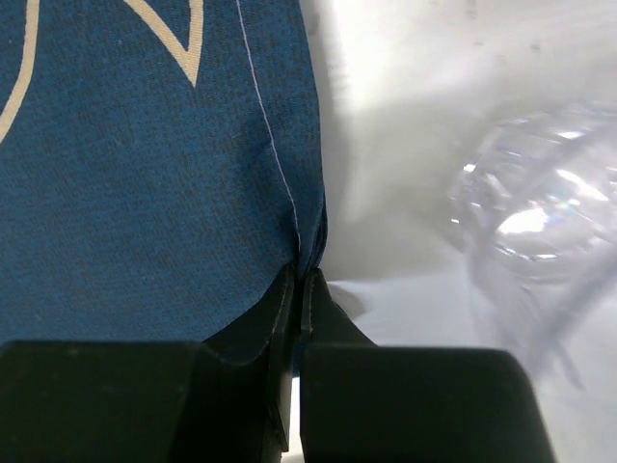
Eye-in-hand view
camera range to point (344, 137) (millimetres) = 128
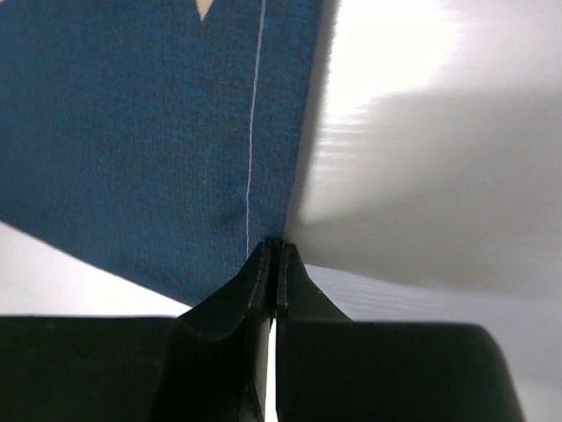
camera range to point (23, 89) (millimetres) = 167
